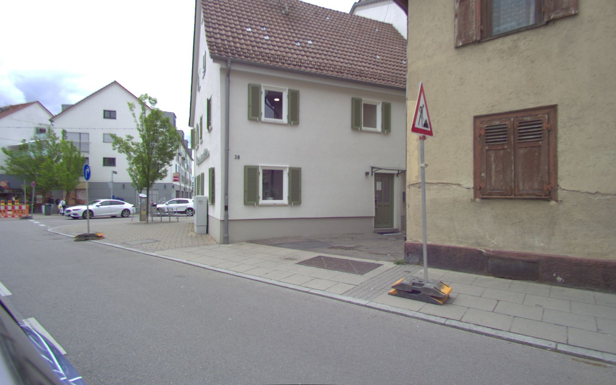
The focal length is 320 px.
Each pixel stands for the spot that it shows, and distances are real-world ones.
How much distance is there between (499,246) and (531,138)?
1809 mm

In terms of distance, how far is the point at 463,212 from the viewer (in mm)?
5872

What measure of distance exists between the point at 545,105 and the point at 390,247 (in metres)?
5.35

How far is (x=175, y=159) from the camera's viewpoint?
18.8 m

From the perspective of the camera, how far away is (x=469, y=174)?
5.78 metres

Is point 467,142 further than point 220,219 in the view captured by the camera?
No

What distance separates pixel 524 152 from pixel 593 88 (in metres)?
1.19

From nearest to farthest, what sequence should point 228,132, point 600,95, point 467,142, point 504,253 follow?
point 600,95 < point 504,253 < point 467,142 < point 228,132

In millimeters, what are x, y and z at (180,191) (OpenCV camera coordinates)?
(-19332, -56, 50242)

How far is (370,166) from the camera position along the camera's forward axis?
11677 mm

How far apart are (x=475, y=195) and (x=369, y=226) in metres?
6.00

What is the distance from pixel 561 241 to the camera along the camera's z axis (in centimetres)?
492

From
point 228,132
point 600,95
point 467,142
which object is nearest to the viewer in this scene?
point 600,95

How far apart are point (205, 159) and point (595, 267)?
11.5m

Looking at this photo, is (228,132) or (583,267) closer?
(583,267)

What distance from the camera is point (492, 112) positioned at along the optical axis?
18.2ft

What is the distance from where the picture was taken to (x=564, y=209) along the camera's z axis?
16.1 ft

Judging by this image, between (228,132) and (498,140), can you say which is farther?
(228,132)

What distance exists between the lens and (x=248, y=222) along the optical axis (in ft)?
32.0

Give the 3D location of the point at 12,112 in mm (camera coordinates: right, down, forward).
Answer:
(-43236, -11366, 47557)

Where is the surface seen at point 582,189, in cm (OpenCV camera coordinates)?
(416, -3, 476)

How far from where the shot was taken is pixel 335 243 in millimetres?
9918

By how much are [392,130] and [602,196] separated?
7832mm
